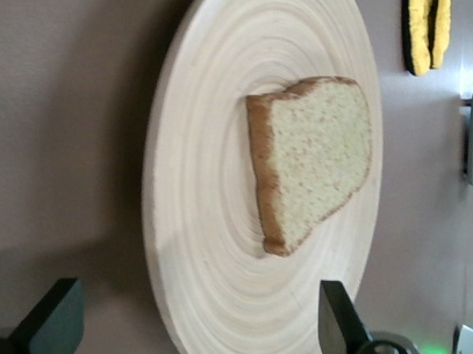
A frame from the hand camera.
Q: Is the gripper lined up with the plate @ (190, 204) to within 8.7 mm? Return a boolean.
A: False
Q: Along the approach axis only, how far from the fingertips to the plate @ (190, 204)? In millimetres, please. Reply in plain English.
A: Looking down the gripper's axis, the fingertips are behind the plate @ (190, 204) by 89 mm.
